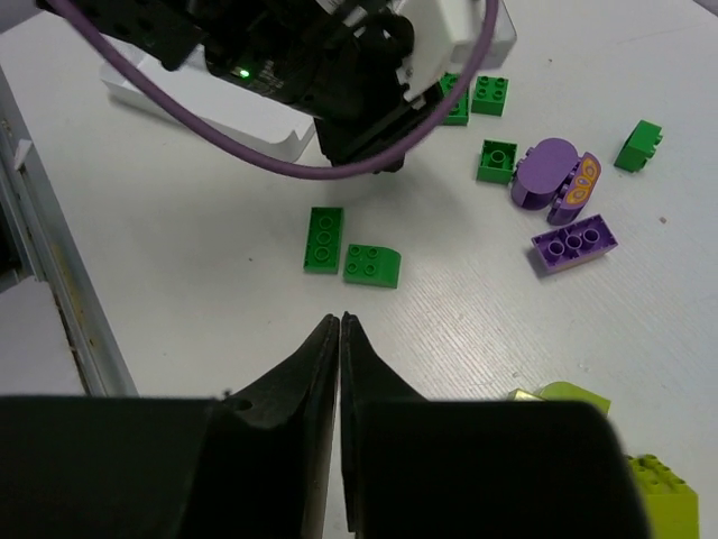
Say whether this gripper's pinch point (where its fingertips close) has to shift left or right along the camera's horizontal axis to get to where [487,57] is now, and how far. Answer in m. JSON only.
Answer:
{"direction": "right", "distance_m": 0.087}

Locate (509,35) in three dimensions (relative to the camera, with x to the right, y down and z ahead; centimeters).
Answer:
(9.1, -14.5, 26.3)

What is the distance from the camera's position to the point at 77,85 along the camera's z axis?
0.547 m

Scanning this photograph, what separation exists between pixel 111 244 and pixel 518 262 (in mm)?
409

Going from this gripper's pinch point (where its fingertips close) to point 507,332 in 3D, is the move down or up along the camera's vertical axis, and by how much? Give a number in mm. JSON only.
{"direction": "down", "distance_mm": 32}

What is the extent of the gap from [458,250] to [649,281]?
0.164 meters

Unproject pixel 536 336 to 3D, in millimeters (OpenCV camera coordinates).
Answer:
(151, 51, 372)

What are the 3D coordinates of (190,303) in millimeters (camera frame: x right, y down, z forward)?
(-163, 27, 422)

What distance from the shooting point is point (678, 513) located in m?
0.283

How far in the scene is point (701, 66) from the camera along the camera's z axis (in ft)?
1.453

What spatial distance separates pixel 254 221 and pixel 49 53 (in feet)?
1.335

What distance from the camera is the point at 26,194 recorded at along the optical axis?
19.80 inches

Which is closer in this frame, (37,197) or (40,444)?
(40,444)

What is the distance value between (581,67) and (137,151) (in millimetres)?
496

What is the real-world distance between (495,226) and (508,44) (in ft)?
0.580

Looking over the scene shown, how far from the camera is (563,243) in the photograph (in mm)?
381

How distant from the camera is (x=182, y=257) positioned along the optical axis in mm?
441

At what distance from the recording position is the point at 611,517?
1.18 inches

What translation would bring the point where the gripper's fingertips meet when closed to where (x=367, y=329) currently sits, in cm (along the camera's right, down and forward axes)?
(1.3, 3.1, 24.2)

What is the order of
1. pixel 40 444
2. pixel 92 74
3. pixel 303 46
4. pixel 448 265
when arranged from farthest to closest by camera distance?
pixel 92 74, pixel 448 265, pixel 303 46, pixel 40 444

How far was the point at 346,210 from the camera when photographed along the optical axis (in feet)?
1.432

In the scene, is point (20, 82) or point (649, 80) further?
point (20, 82)

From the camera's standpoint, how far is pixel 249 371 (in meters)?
0.391

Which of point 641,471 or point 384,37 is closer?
point 384,37

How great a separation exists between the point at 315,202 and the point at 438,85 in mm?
182

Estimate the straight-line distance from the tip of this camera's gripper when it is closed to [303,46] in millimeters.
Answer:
178

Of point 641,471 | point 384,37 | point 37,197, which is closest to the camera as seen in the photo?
point 384,37
